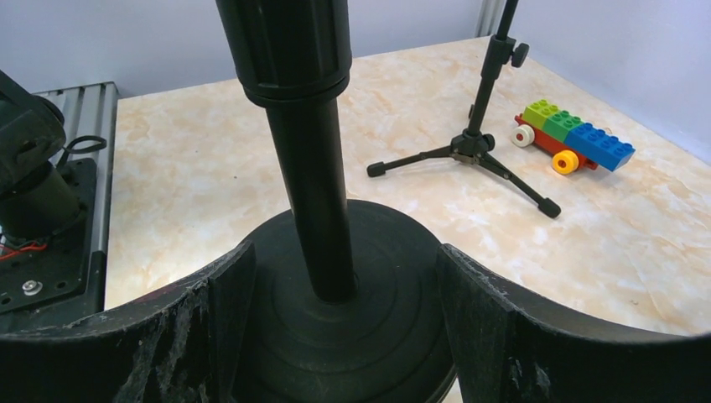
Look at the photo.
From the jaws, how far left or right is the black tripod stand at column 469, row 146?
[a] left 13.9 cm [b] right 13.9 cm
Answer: [b] right 13.9 cm
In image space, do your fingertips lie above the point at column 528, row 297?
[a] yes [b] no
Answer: [a] yes
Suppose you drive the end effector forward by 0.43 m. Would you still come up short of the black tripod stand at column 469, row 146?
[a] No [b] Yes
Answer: [a] No
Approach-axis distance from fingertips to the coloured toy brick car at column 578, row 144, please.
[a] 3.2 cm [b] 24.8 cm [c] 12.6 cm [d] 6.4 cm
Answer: [b] 24.8 cm
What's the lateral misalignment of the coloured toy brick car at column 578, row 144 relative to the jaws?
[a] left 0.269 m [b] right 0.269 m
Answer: [b] right 0.269 m
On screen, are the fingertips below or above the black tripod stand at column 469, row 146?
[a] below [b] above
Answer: [a] below
